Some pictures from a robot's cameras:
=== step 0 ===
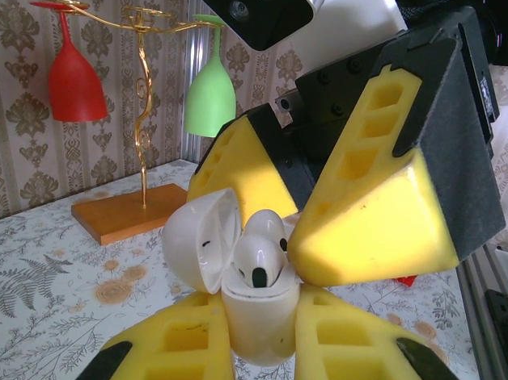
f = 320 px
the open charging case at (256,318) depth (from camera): 73 mm
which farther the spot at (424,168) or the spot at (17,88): the spot at (17,88)
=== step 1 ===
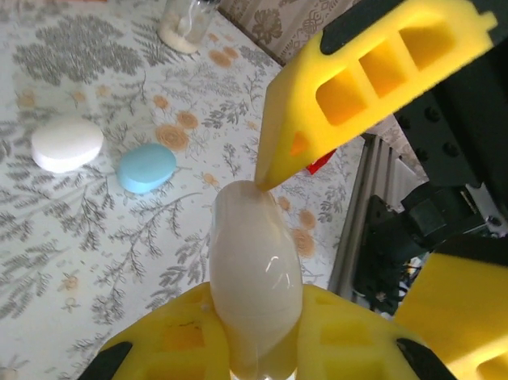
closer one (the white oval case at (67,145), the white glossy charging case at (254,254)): the white glossy charging case
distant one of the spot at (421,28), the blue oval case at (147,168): the blue oval case at (147,168)
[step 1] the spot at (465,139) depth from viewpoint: 117 mm
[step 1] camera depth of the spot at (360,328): 66 mm
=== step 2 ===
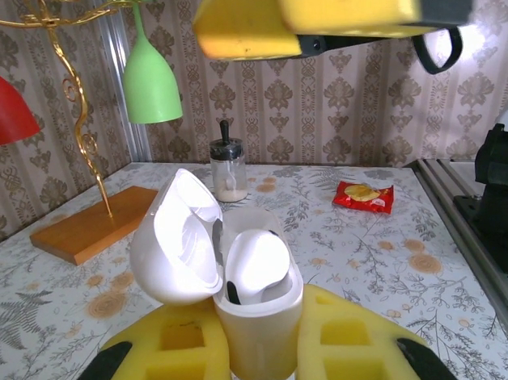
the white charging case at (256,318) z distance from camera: 64 mm
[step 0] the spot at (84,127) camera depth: 625 mm
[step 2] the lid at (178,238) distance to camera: 68 mm
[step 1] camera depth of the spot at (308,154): 78 mm
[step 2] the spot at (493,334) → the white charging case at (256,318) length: 354 mm
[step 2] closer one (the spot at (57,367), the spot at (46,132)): the spot at (57,367)
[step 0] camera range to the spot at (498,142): 610 mm
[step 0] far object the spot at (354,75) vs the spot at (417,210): the spot at (354,75)
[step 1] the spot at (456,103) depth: 111 mm
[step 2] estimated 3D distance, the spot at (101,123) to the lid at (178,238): 801 mm
